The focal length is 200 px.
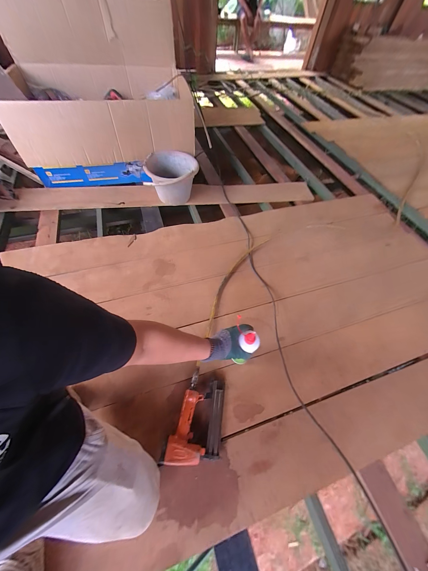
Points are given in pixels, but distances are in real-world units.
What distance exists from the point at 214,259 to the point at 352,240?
2.448ft

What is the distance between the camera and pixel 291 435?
2.070 ft

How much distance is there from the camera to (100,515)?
0.392 m

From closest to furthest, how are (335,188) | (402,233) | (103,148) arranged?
(103,148) → (402,233) → (335,188)

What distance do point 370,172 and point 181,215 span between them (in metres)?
1.409

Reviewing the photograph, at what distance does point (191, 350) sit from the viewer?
18.83 inches

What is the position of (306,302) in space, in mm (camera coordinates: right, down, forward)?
(404, 75, 890)

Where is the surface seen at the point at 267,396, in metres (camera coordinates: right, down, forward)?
(0.184, 0.379, 0.693)

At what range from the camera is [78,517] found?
0.372 meters

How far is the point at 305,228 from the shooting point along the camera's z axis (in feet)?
3.448

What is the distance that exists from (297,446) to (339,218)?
3.672 feet

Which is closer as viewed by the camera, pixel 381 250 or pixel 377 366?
pixel 377 366

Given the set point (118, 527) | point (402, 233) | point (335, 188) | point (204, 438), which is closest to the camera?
point (118, 527)

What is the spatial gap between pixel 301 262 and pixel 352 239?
346 millimetres

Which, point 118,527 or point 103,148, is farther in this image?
point 103,148

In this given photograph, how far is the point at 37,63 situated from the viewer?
102.6 cm

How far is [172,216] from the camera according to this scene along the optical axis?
1.245 m

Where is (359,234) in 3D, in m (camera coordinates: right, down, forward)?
(0.796, -0.282, 1.114)

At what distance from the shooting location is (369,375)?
0.743 m

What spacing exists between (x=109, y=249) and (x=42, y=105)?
624 mm

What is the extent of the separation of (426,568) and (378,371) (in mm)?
466

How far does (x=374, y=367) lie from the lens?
764 mm

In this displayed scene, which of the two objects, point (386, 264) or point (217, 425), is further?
point (386, 264)
